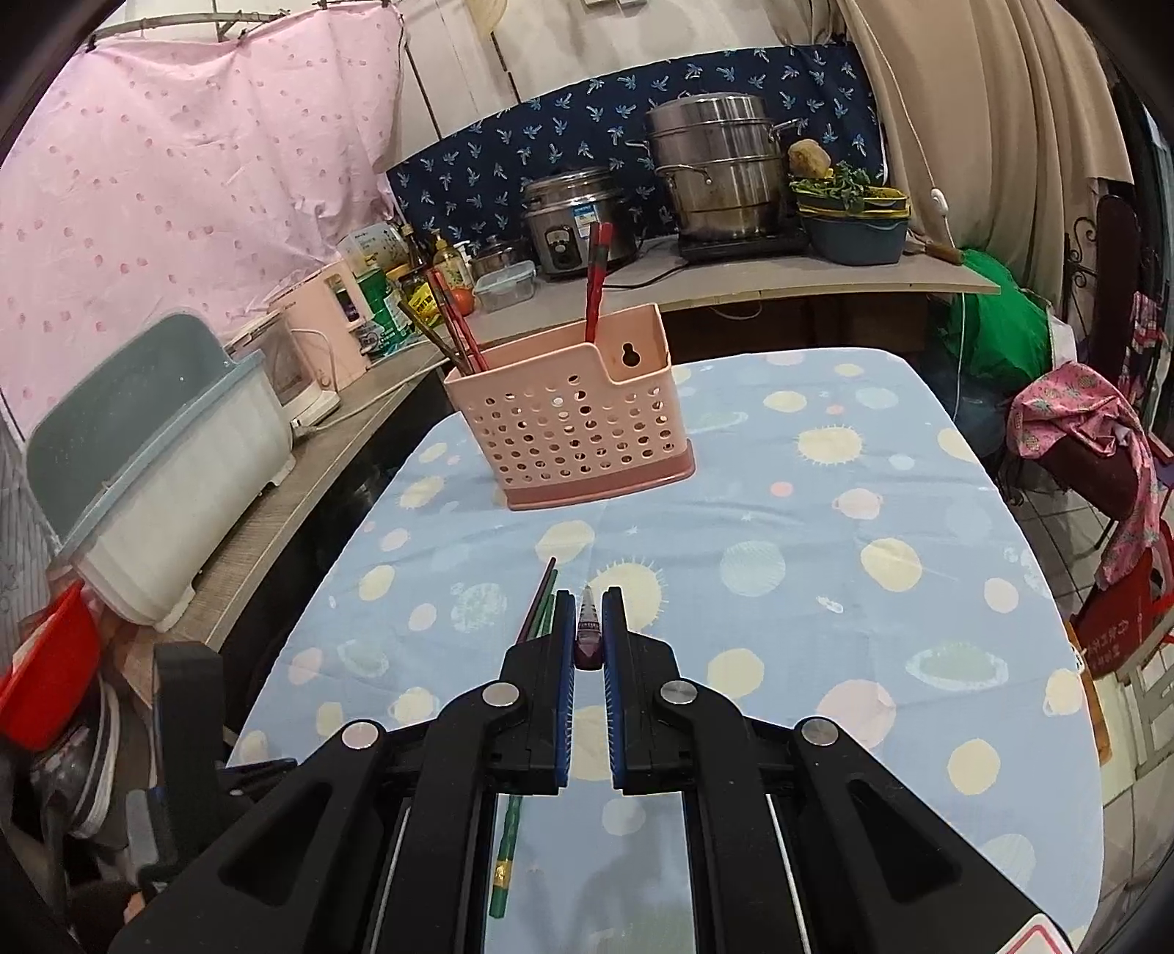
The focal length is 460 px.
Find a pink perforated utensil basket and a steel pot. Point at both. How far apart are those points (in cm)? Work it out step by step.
Pink perforated utensil basket: at (573, 434), depth ≈ 38.2 cm
Steel pot: at (720, 175), depth ≈ 69.8 cm
Gap across the image ≈ 62.5 cm
Depth gap = 69.8 - 38.2 = 31.6 cm
Straight-line distance = √(gap across the image² + depth gap²) = √(62.5² + 31.6²) = 70.0 cm
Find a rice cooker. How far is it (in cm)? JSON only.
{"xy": [573, 219], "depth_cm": 88.9}
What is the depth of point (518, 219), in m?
1.188
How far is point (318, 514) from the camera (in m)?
0.731
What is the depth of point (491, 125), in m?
0.955
